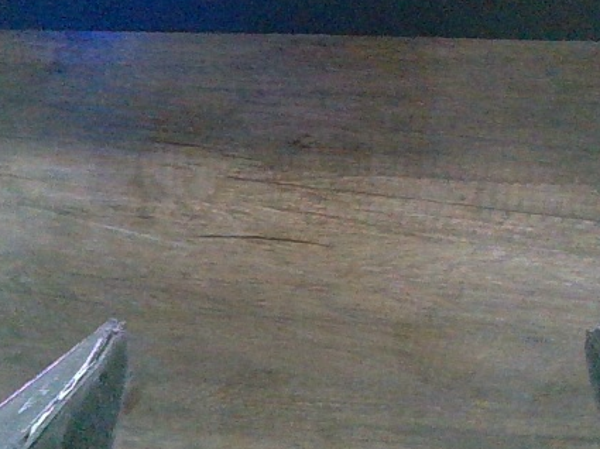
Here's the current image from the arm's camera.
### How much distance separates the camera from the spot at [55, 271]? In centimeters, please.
37.8 centimeters

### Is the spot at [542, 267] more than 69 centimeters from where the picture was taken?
no

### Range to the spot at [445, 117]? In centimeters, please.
28.9 centimeters

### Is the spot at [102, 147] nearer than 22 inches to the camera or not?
yes

